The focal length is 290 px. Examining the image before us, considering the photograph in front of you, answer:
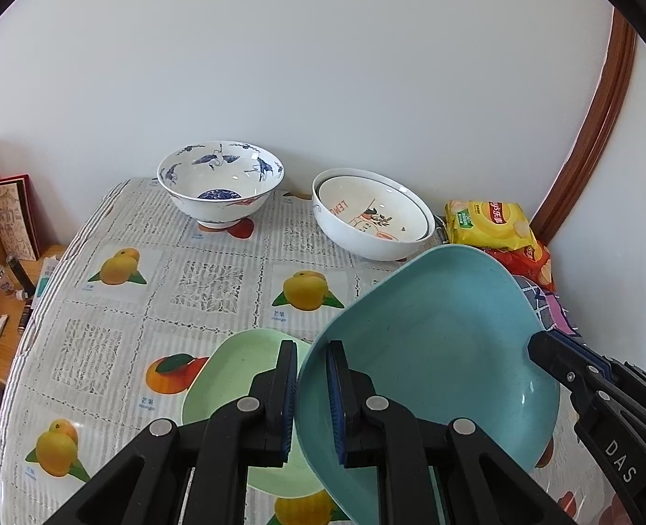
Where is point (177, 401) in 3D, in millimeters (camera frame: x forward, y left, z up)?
(219, 136, -129)

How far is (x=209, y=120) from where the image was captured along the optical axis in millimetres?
411

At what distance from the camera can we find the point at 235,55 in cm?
34.4

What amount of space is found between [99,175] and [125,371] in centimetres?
43.6

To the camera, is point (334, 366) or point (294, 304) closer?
point (334, 366)

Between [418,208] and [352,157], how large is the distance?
14.9cm

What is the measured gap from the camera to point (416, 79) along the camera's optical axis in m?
0.394

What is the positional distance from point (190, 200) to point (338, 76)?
0.302 meters

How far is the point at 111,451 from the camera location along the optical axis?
0.159 meters

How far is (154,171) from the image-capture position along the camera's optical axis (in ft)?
1.471

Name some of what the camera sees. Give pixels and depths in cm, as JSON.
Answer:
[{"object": "light green plate", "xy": [232, 372], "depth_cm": 24.1}, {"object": "white bowl", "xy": [373, 215], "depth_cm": 49.2}, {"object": "fruit-print tablecloth", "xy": [130, 316], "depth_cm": 26.1}, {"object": "blue-and-white bowl", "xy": [220, 187], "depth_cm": 43.3}, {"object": "teal square plate", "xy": [431, 353], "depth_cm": 14.1}]

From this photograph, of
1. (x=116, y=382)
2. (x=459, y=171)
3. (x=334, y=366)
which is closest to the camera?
(x=334, y=366)

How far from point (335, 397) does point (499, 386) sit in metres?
0.120

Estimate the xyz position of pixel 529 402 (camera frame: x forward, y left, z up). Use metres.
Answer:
(0.127, -0.130, -0.084)

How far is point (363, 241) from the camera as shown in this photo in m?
0.362

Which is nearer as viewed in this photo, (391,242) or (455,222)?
(391,242)

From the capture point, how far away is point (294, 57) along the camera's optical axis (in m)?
0.360

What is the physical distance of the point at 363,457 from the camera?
0.065 meters
